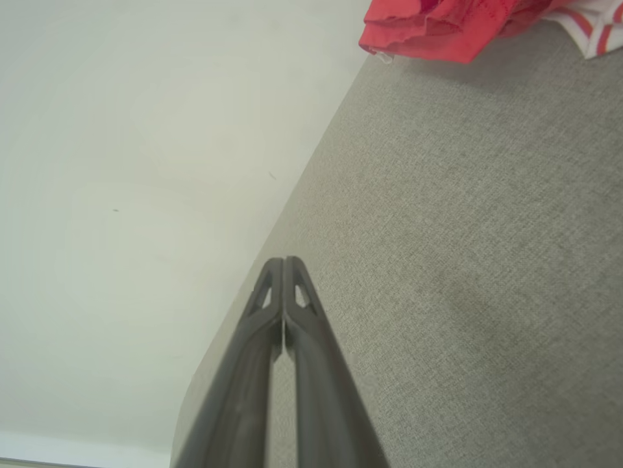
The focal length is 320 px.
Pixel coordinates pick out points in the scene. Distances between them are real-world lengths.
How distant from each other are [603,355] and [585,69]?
139 mm

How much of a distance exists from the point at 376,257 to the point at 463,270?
0.079 metres

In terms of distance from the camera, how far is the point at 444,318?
17.8cm

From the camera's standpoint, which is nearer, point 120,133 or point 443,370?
point 443,370

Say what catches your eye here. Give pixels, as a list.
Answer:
- garment [463,26]

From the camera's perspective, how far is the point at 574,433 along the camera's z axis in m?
0.115

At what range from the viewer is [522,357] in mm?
140

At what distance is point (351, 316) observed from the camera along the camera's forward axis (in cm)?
24.8

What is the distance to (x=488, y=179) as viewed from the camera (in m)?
0.190

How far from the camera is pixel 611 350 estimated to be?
0.116 meters

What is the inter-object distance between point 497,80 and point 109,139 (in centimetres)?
48.0

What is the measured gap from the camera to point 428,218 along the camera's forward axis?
0.718 feet

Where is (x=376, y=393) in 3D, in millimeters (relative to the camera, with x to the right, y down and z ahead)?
(42, 102, 198)

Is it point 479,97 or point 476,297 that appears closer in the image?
point 476,297

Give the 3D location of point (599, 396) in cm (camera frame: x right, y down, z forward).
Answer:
(10.7, 6.0, 11.4)

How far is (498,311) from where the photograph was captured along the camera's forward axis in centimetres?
15.6

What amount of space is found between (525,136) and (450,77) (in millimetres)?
105

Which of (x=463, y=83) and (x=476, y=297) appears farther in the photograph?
(x=463, y=83)
